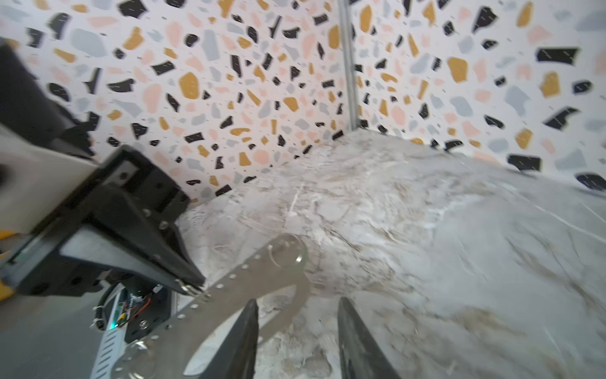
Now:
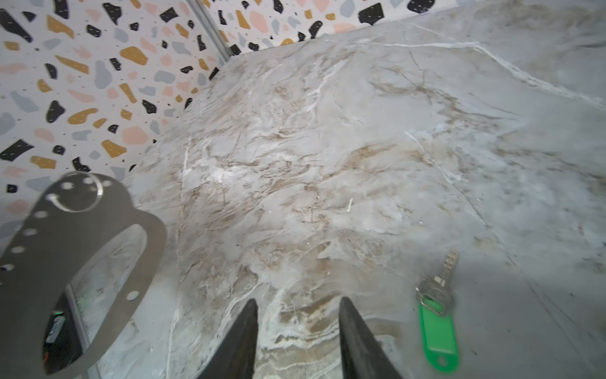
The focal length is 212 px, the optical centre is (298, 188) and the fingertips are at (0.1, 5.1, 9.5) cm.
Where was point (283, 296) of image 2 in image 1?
out of view
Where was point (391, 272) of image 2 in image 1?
out of view
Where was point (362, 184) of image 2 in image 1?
[472, 354]
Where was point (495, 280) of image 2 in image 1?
out of view
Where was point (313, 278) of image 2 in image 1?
out of view
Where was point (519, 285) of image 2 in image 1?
out of view
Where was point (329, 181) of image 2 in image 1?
[432, 322]
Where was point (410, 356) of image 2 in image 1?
out of view
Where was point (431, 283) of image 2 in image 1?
out of view
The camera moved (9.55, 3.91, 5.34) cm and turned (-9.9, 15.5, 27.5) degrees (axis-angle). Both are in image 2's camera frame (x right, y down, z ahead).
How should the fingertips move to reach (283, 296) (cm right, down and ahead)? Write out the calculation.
In image 1: out of view, so can't triangulate
Depth ≈ 22.5 cm
Right of the camera ≈ -1.6 cm
Down from the camera ≈ 10.7 cm
From the fingertips = (right, down, depth) - fingertips = (-1.6, 10.7, 22.5) - (0.1, 5.1, 9.5) = (-1.7, 5.6, 13.0) cm
Between the fingers? no
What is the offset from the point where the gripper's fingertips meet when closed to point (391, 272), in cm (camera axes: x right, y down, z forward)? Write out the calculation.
In image 1: out of view, so can't triangulate
Depth ≈ 19.5 cm
Right of the camera ≈ 8.5 cm
Down from the camera ≈ 7.2 cm
From the fingertips = (right, down, depth) - fingertips = (8.5, 7.2, 19.5) - (0.1, 5.1, 9.5) = (8.4, 2.1, 10.0) cm
Between the fingers? no
